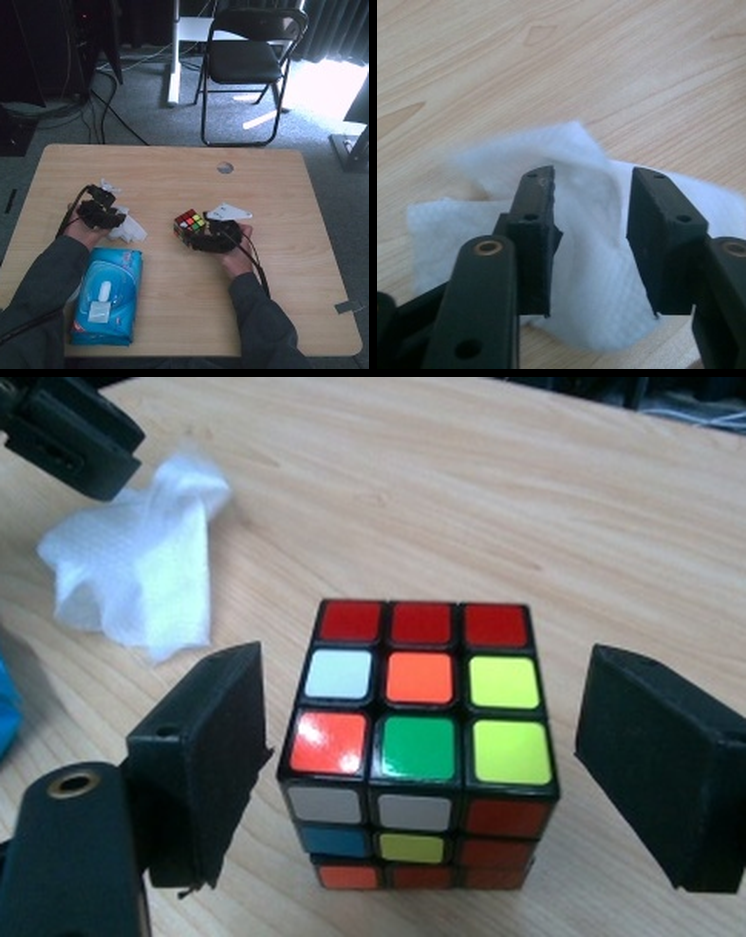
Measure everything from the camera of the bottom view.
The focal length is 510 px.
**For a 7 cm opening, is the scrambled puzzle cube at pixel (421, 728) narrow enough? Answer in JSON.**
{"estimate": true}

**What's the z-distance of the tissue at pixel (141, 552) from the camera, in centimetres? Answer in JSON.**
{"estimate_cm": 22.1}

